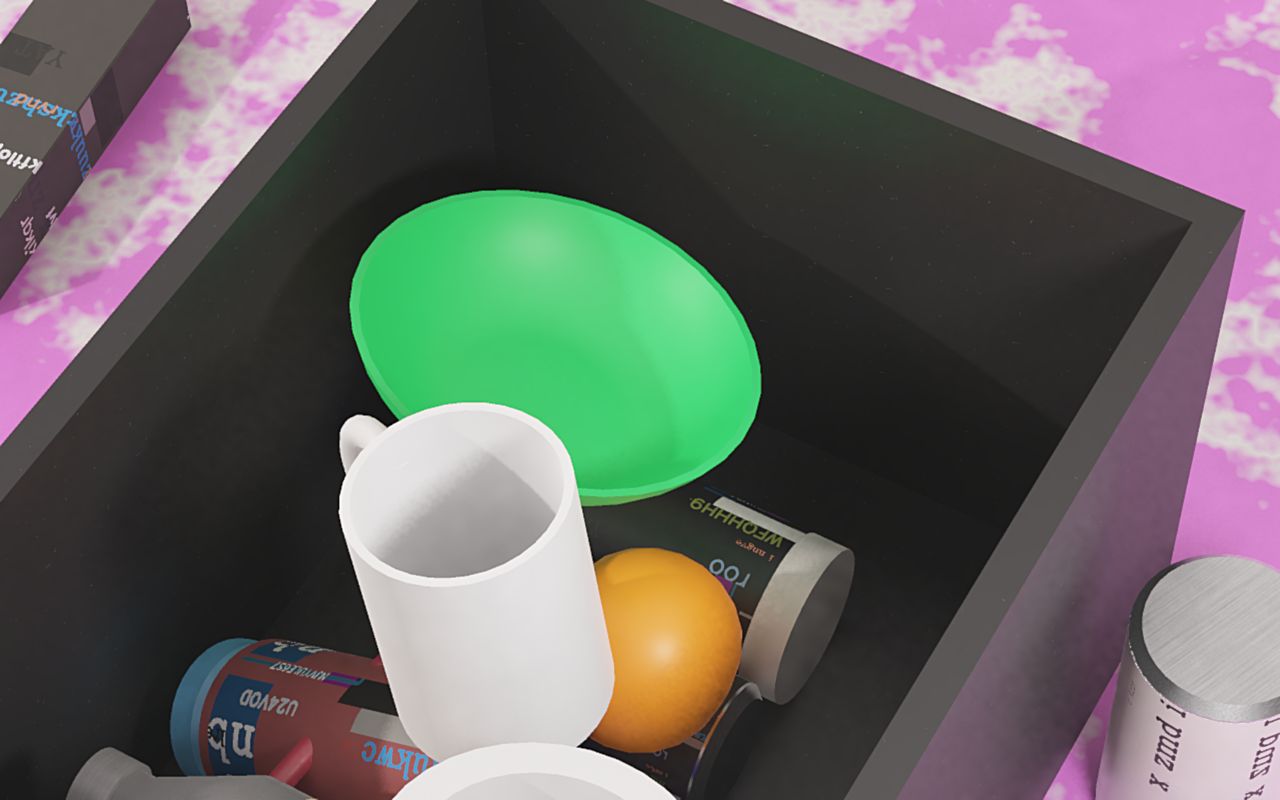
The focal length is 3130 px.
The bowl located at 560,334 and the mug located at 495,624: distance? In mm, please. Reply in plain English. Estimated: 195 mm.
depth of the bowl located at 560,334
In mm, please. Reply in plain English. Maybe 1106 mm.
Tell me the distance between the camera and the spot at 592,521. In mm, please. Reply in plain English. I'd estimate 1144 mm.
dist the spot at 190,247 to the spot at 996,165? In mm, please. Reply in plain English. Just about 269 mm.
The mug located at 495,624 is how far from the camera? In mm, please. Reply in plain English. Roughly 934 mm from the viewpoint.
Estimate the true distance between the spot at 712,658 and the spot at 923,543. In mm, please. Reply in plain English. I get 178 mm.
